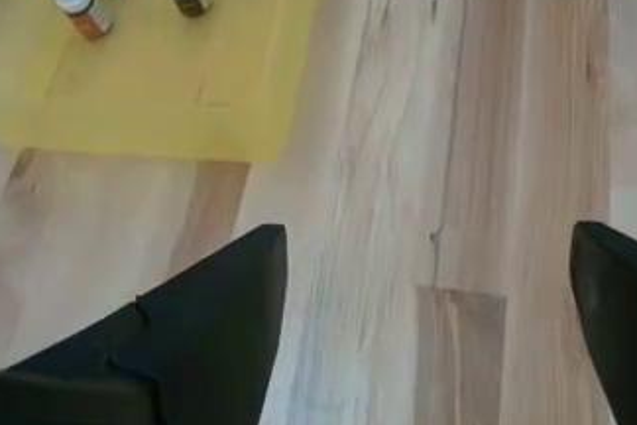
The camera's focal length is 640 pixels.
<question>Along the gripper's pointing direction, would the yellow tray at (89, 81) lie beyond a 42 centimeters advance? (Y/N)</question>
<answer>N.</answer>
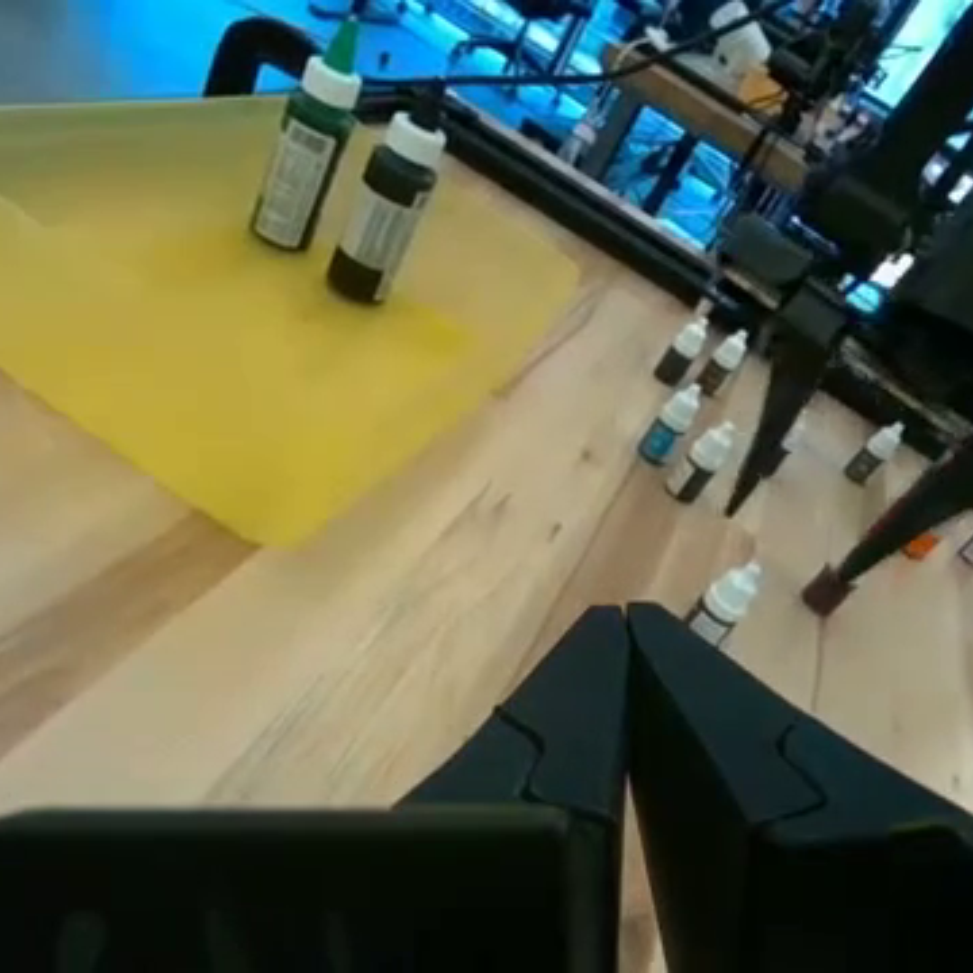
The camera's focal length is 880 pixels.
<question>Along the gripper's pointing direction, would the green bottle lie beyond a 90 centimeters advance? (Y/N)</question>
<answer>N.</answer>
